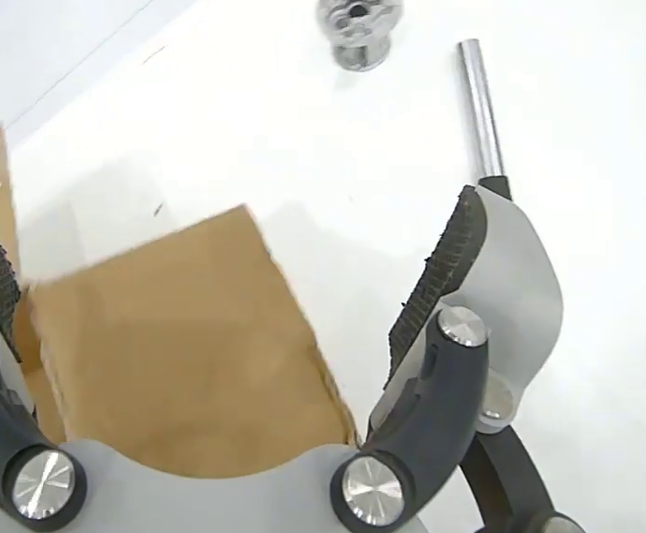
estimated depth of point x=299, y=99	348 millimeters
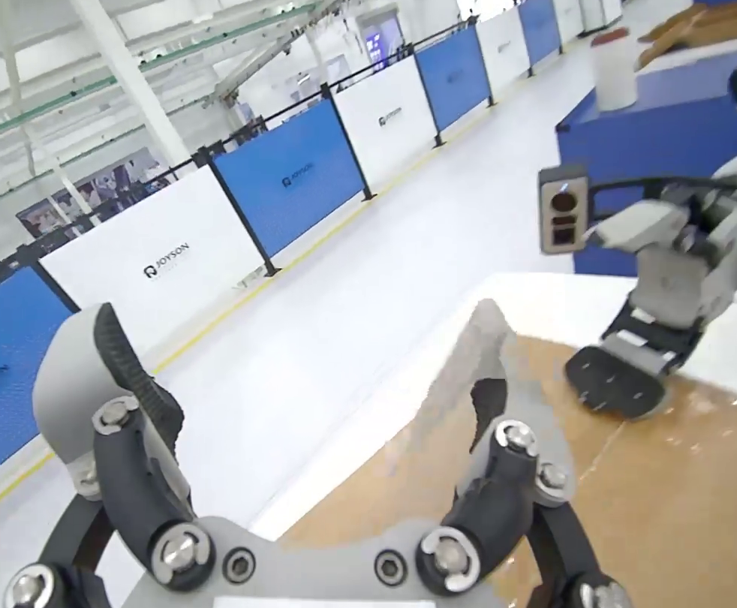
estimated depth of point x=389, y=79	3873 millimeters
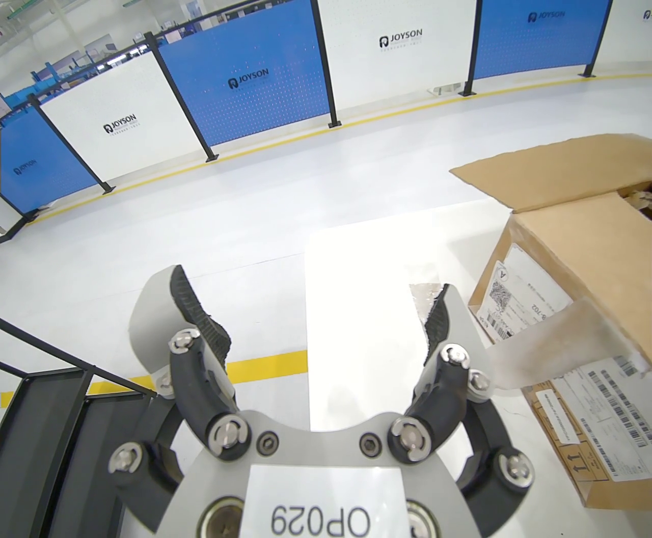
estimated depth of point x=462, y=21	1964 millimeters
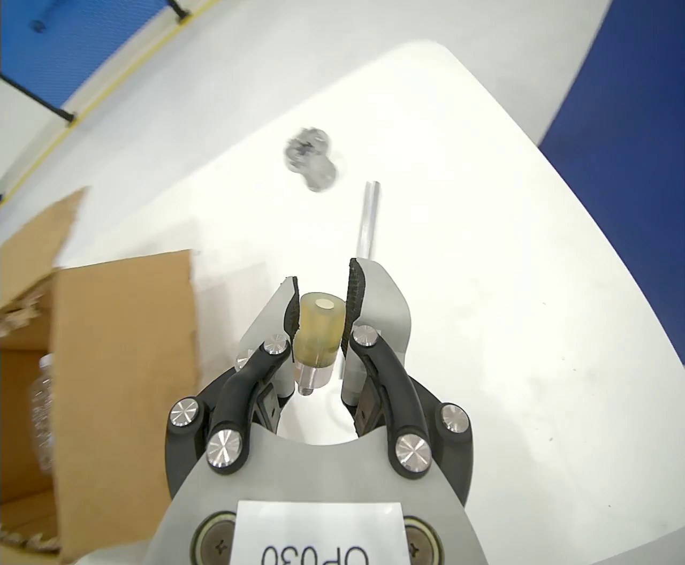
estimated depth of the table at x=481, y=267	250 millimeters
